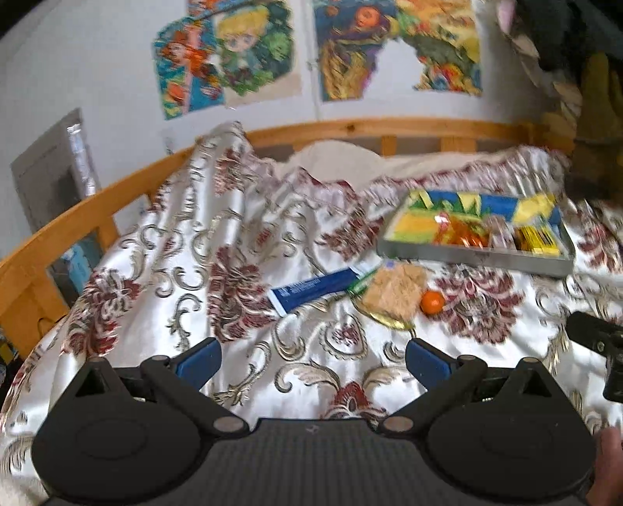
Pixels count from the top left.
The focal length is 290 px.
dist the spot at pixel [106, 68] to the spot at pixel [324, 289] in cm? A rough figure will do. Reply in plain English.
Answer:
About 124 centimetres, straight-line.
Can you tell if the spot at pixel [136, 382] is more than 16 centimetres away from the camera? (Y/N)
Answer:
N
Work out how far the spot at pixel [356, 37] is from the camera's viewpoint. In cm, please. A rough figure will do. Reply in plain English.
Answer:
Maybe 65 centimetres.
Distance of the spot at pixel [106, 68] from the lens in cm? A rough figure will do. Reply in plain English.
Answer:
71 centimetres.
